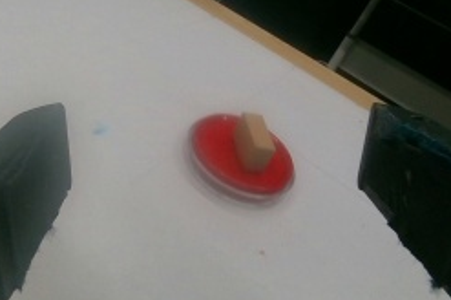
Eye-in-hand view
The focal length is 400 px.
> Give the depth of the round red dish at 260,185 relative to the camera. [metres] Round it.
Roughly 0.25 m.
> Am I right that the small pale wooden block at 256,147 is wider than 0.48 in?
Yes
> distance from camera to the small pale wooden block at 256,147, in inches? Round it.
Around 10 in.
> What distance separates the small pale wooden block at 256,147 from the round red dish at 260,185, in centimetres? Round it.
Just about 3 cm.
